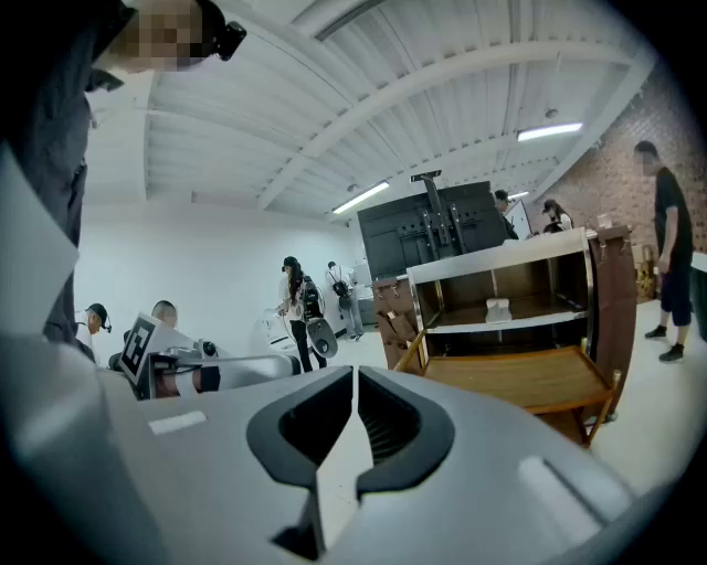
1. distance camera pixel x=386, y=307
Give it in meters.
roughly 0.89 m
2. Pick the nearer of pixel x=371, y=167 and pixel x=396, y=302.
pixel x=396, y=302
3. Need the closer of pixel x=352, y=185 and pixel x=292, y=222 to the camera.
pixel x=352, y=185
